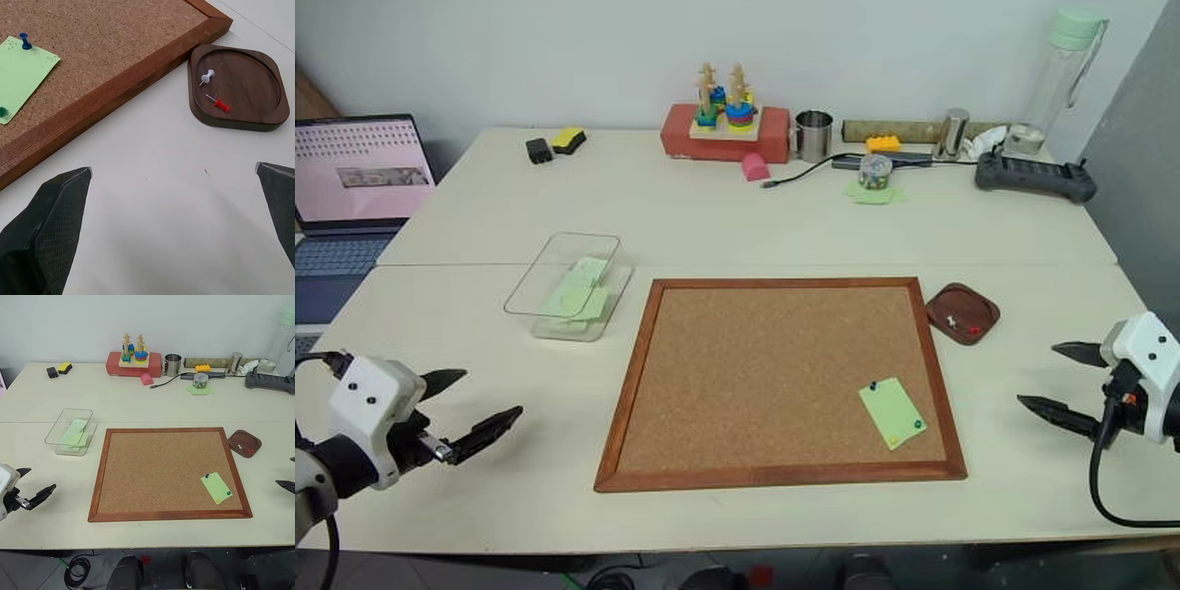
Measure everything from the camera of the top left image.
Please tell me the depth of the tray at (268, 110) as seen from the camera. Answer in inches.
The camera is 8.4 in from the tray at (268, 110).
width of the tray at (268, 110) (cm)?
It's about 9.1 cm across.
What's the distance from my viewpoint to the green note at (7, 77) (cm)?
I'd say 18.8 cm.
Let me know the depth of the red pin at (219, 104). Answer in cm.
Close to 20.2 cm.
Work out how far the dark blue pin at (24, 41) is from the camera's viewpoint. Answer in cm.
That's 20.0 cm.
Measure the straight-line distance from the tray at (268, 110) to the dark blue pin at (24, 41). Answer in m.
Just about 0.217 m.
